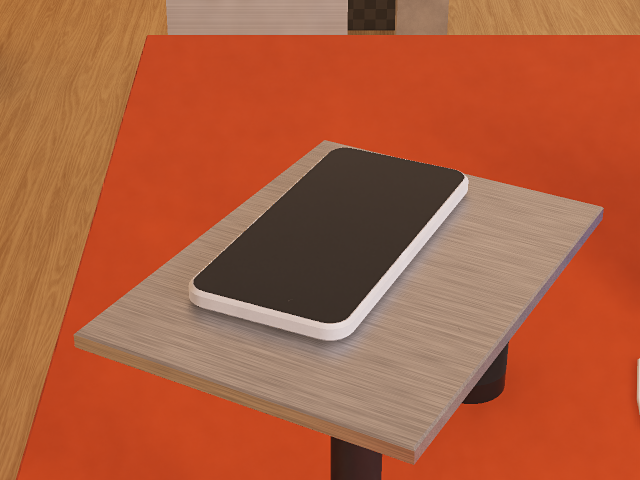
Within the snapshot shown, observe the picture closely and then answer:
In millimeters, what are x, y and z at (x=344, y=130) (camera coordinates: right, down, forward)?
(23, -104, 1245)

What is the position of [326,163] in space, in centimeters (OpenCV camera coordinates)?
(0.3, -3.7, 63.9)

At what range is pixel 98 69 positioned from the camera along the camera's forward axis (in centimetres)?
307.1

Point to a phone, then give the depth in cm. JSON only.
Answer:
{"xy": [330, 244], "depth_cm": 57.0}

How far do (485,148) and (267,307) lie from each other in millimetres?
716

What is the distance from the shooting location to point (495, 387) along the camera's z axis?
2.865ft

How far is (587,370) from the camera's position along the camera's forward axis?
906 millimetres

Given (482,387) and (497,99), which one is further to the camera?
(497,99)

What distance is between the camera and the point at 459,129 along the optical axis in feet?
4.09

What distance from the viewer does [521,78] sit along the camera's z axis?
1.36m

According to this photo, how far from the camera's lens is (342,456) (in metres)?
0.61

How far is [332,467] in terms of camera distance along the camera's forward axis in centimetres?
62.2

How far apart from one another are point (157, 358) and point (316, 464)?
328 mm

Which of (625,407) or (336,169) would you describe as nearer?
(336,169)

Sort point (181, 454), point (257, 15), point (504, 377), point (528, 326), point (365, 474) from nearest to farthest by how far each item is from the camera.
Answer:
1. point (365, 474)
2. point (181, 454)
3. point (504, 377)
4. point (528, 326)
5. point (257, 15)

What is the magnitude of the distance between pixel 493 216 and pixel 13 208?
6.493 ft

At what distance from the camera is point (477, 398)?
0.87m

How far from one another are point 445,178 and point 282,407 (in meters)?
0.18
